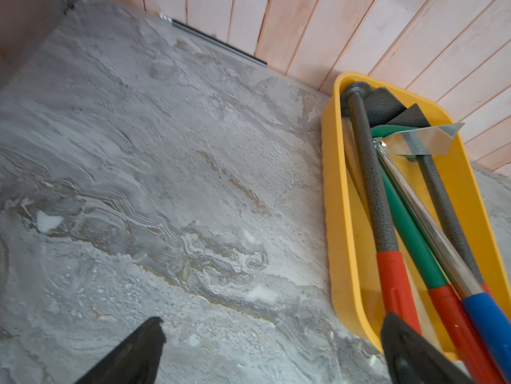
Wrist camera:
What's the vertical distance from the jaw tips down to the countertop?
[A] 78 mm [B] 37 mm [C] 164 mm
C
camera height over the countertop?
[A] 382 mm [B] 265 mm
B
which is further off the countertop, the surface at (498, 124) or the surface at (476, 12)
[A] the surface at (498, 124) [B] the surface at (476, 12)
B
